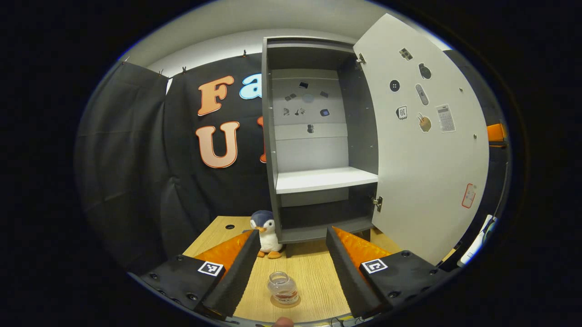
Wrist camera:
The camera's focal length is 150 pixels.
Estimate the distance between the camera and the plush penguin near (266, 234).
Answer:
46.6 cm.
Let me know the depth of the wooden table near (313, 268).
Answer:
38.9 cm.
Report the depth value at the cabinet near (318, 136).
Answer:
67.2 cm.
